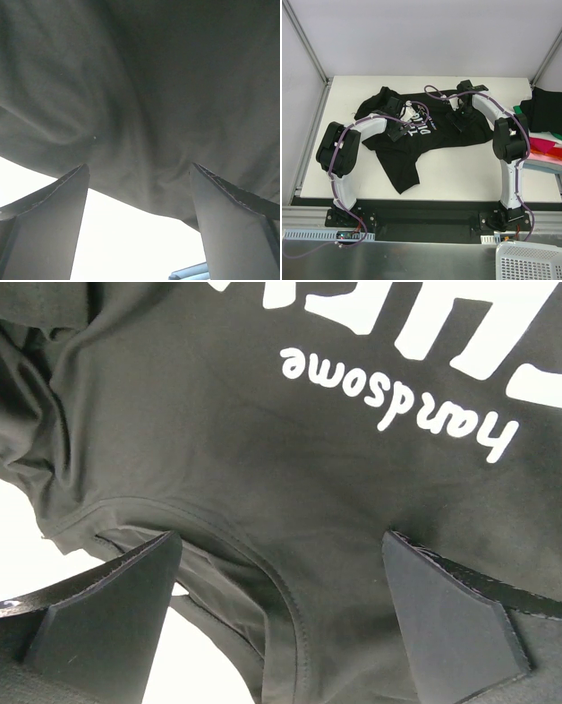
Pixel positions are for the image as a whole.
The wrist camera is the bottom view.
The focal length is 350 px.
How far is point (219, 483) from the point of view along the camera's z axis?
179mm

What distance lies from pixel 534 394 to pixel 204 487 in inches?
5.69

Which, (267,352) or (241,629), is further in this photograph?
(241,629)

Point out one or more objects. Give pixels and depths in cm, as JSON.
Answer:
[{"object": "white lettering", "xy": [398, 394], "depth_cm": 12.1}]

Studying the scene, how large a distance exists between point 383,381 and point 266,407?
0.049 m

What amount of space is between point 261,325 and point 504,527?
0.115 m

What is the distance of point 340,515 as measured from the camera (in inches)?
6.03

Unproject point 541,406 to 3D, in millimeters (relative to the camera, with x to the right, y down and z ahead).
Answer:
(76, -25, 101)

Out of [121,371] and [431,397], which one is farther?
[121,371]

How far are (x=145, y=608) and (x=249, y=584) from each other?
2.95 inches

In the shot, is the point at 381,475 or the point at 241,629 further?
the point at 241,629

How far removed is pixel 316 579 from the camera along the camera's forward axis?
0.549ft

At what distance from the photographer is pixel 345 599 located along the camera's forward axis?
0.162 m

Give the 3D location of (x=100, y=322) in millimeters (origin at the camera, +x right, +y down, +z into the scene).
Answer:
(-81, -76, 157)

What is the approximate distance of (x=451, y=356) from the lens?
0.108 m

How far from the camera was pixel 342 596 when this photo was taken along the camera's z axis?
0.162m

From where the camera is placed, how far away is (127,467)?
207 mm

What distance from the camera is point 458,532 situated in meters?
0.131
